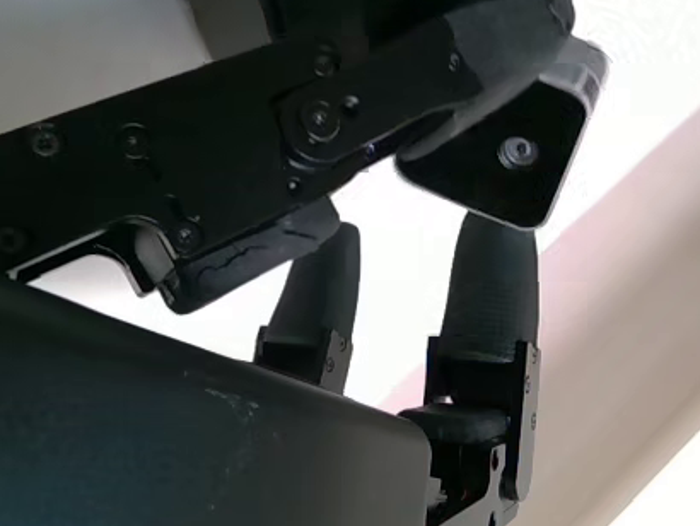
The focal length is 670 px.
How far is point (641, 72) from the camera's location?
0.48 metres

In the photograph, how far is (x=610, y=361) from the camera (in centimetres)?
110.4

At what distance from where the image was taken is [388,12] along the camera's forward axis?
0.424 feet

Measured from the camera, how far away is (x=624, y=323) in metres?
1.11

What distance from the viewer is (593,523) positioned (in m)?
0.94

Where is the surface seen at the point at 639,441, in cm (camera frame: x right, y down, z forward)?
(47.5, 29.3, 107.7)

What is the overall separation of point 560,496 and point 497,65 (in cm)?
111.0

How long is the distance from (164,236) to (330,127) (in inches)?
1.04

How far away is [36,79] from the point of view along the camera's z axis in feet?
0.44

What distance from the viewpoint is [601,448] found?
1094 mm

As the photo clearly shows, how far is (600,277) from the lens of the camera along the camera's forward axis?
110.7 centimetres

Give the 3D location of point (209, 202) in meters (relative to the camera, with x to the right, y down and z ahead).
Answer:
(-0.018, -0.008, 0.085)

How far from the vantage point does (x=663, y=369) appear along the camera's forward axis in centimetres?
109.7

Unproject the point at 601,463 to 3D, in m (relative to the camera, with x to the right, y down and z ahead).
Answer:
(0.417, 0.332, 1.090)
